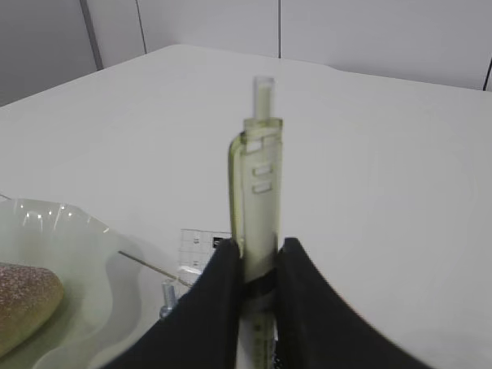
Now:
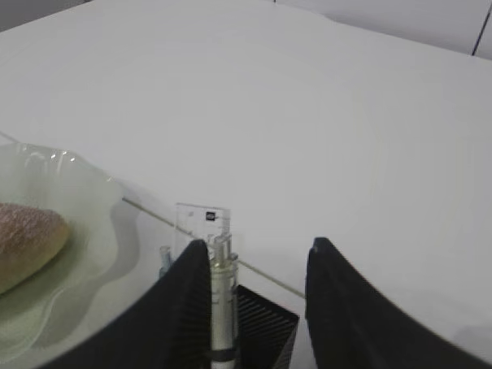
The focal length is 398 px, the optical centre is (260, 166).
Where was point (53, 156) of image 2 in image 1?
[50, 213]
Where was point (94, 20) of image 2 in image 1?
[104, 86]
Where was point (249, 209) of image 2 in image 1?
hidden
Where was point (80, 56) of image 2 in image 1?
[88, 119]
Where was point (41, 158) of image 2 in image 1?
[37, 218]
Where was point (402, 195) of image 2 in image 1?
[430, 232]
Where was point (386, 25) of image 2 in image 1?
[390, 69]
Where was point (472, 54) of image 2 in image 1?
[483, 89]
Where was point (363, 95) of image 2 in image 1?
[375, 134]
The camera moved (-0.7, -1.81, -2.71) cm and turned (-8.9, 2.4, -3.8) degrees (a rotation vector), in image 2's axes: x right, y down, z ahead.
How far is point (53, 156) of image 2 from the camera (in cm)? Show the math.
Match in image 1: (50, 213)
Lens distortion: small
Without the rotation = (50, 213) rotated by (8.9, -2.4, 3.8) degrees = (28, 137)
Disparity in x = 28 - 53 = -25 px
Pixels from centre = 28 - 260 = -232 px
Depth = (focal length × move right - pixels from centre × move ahead) / disparity = (398 × (-0.7) - (-232) × (-2.71)) / (-25) = (-278.6 - 628.72) / (-25) = -907.32 / (-25) = 36.3 cm
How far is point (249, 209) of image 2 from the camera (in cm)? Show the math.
Match in image 1: hidden, so can't triangulate
Depth by eye ≈ 39.9 cm
